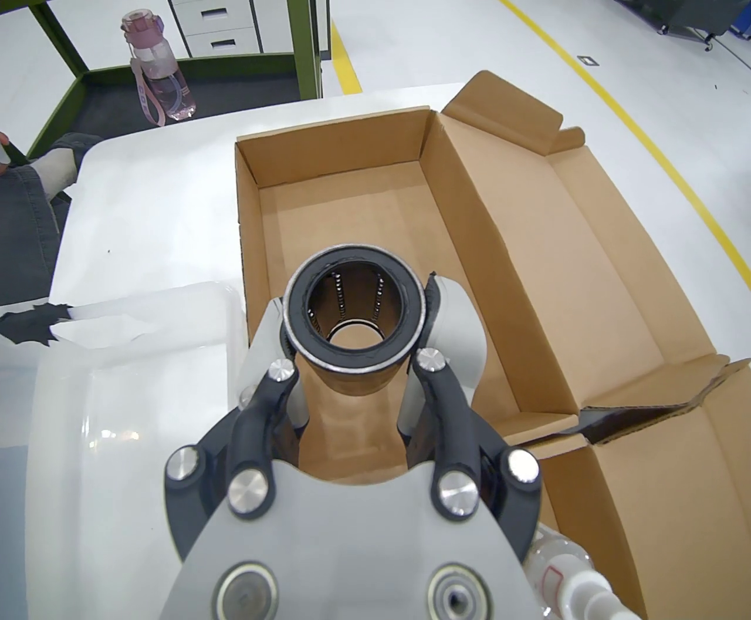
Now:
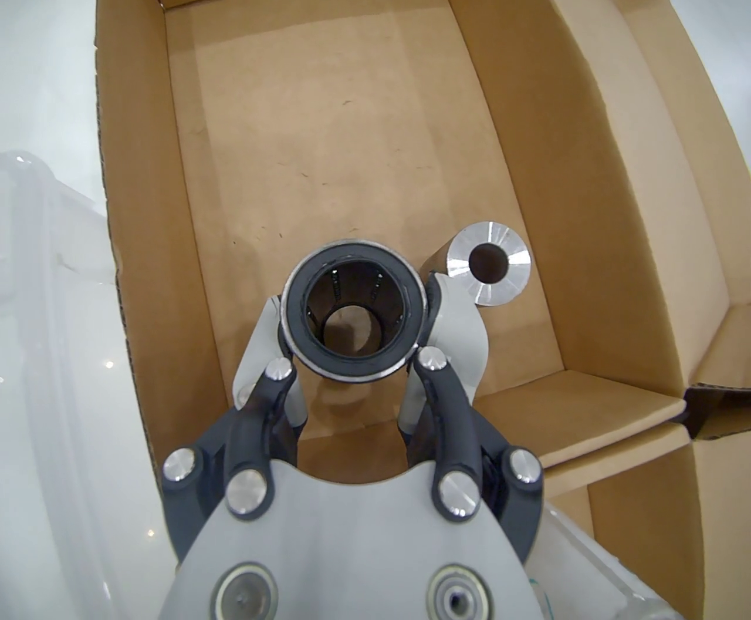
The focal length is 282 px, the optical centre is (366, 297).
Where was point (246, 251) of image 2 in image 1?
hidden
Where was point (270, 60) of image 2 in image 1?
[321, 220]
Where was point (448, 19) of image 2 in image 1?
[427, 191]
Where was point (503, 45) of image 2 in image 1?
[457, 210]
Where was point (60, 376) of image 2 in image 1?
[170, 414]
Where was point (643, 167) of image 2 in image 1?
[535, 278]
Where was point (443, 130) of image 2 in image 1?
[425, 257]
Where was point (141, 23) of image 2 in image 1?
[251, 202]
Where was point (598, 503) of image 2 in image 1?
[562, 520]
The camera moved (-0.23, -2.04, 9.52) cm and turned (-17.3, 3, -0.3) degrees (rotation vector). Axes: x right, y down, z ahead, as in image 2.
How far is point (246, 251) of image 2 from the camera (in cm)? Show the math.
Same point in image 1: hidden, so can't triangulate
Depth ≈ 16.7 cm
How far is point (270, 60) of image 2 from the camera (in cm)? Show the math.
Same point in image 1: (321, 220)
Lens distortion: too large to triangulate
Depth ≈ 17.7 cm
